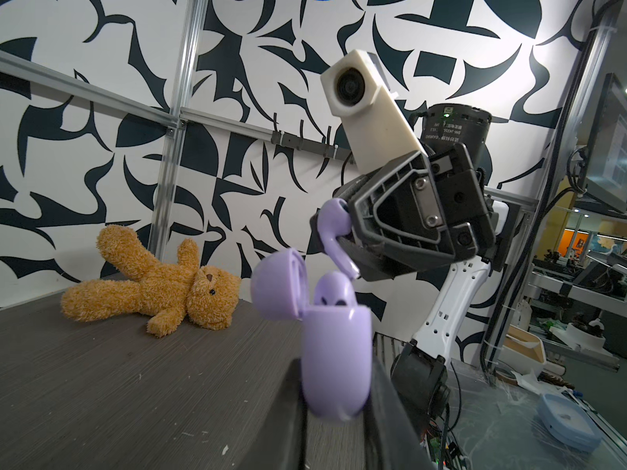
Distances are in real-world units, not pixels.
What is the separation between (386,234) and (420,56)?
0.726 meters

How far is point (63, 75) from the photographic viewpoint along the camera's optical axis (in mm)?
521

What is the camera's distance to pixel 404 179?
0.135 m

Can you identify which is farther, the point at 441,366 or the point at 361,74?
the point at 441,366

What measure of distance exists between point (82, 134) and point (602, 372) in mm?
1699

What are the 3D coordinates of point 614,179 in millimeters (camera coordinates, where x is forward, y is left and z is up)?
(532, -673, 116)

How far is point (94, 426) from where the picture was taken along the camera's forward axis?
373 mm

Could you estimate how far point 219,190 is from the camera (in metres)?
0.830

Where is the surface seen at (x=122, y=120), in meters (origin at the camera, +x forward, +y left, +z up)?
(0.682, 0.474, 0.268)

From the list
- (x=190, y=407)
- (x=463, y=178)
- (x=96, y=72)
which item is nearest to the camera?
(x=463, y=178)

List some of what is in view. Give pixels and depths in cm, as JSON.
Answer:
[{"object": "purple earbud", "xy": [333, 228], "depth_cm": 11.0}, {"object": "open charging case", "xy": [335, 346], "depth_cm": 6.8}]

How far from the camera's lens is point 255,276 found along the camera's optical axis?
3.24 inches

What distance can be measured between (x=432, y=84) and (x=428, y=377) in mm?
638

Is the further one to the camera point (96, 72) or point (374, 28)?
point (374, 28)

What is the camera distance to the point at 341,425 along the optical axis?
0.070 m

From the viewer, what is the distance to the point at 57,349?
1.555ft

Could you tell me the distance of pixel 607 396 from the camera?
0.736m

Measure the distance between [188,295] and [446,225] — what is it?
59.4cm
